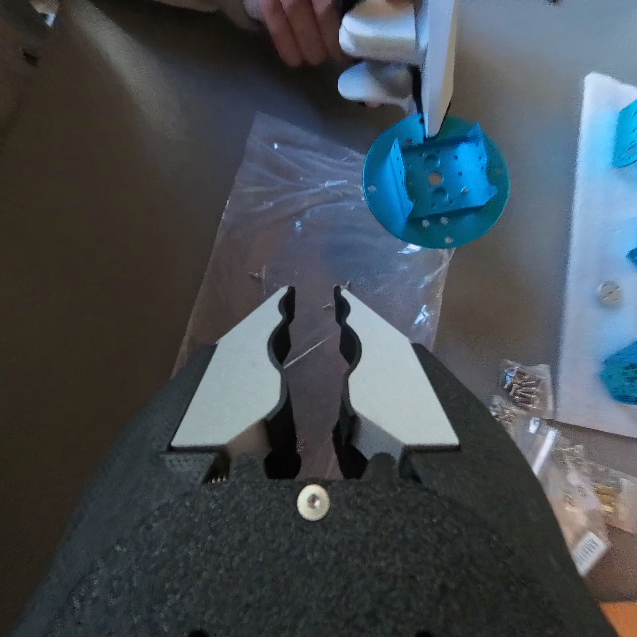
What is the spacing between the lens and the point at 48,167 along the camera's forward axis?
0.612ft

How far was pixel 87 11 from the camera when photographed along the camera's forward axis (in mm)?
200

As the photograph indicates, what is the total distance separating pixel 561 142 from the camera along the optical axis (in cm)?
23.8

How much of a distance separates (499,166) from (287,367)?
175 millimetres

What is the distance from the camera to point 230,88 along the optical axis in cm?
20.8

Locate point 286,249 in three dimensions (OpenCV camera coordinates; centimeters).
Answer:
(-2.4, -5.2, 20.0)

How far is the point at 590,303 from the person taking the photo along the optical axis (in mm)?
220

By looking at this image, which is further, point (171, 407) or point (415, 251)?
point (415, 251)

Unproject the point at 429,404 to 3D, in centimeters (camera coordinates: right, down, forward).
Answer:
(3.0, 2.3, 7.3)

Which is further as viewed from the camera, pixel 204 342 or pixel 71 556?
pixel 204 342

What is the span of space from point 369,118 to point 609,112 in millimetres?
224

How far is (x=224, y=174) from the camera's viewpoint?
0.200 m

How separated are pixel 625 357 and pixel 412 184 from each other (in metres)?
0.214

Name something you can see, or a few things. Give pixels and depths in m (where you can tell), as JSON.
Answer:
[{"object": "white sheet", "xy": [603, 276], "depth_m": 0.224}, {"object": "blue bracket", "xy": [444, 179], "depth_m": 0.146}, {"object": "grey bench", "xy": [103, 172], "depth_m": 0.190}, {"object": "clear bag", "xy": [310, 213]}]

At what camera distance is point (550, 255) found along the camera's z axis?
22.5 cm

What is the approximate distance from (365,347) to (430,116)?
0.137 metres

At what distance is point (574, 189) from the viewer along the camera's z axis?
23.4 centimetres

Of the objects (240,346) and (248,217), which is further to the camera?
(248,217)
